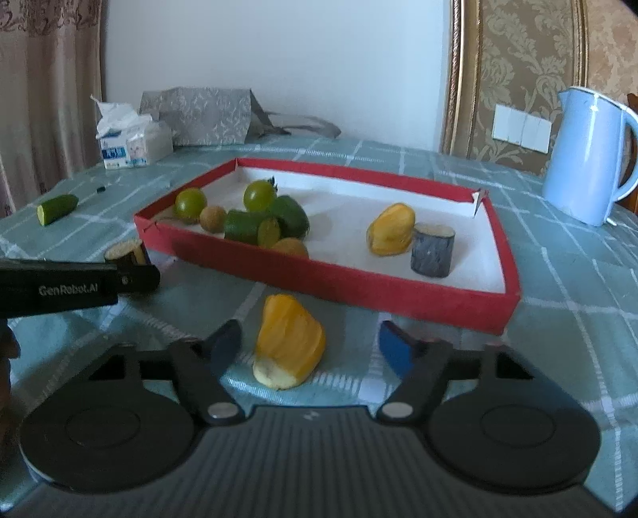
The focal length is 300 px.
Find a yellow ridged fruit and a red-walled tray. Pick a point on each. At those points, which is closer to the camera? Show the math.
Yellow ridged fruit: at (388, 236), depth ~ 22.8 cm
Red-walled tray: at (479, 295), depth ~ 15.3 cm
Depths: 15.3 < 22.8
Closer to the camera: red-walled tray
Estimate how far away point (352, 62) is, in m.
0.679
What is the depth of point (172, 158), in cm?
52.1
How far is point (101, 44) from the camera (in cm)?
77.4
